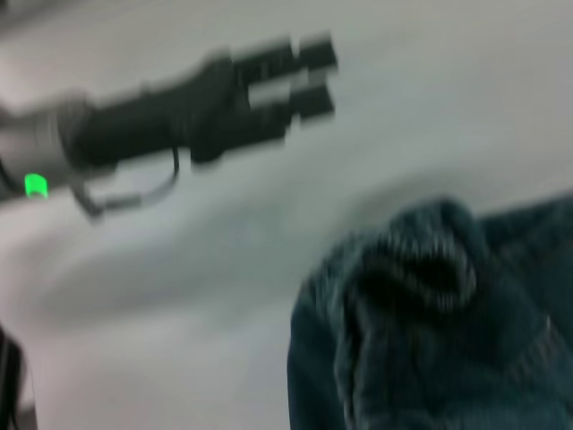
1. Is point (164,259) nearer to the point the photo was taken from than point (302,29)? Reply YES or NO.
YES
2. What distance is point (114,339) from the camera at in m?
0.377
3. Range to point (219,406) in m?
0.330
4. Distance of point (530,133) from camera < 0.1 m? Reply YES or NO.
NO
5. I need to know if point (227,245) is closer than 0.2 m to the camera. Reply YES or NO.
NO
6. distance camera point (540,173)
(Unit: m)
0.343
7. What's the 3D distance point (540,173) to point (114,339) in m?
0.302
